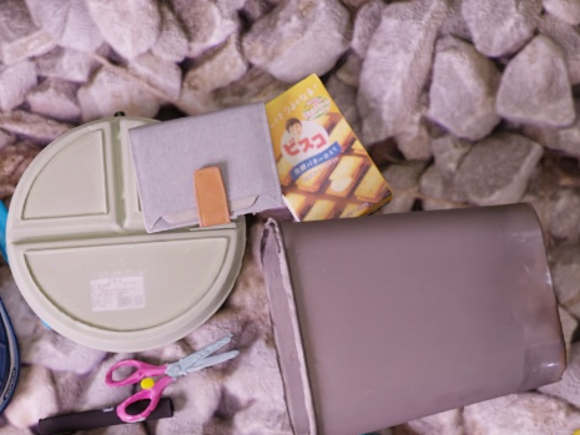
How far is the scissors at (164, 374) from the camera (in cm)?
109.1
